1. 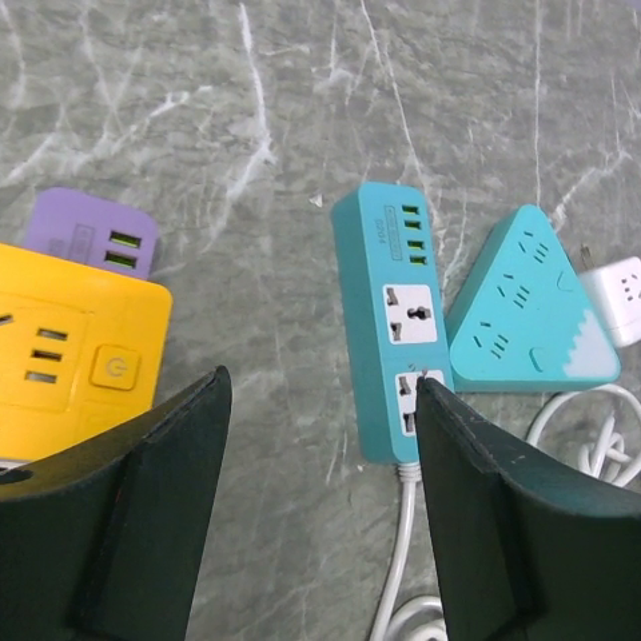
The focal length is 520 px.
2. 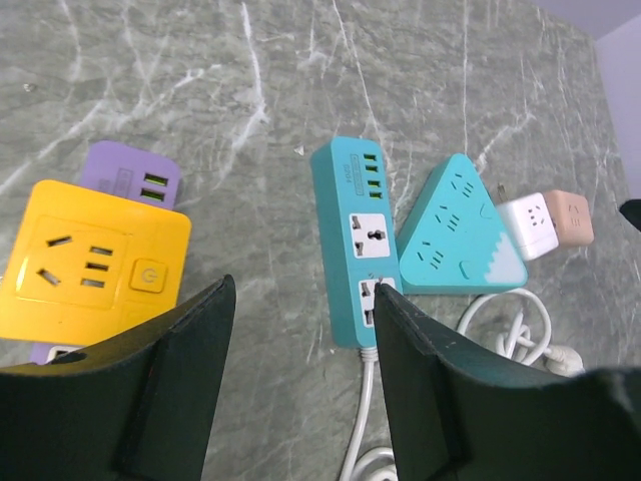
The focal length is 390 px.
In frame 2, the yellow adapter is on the left.
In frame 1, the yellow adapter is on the left.
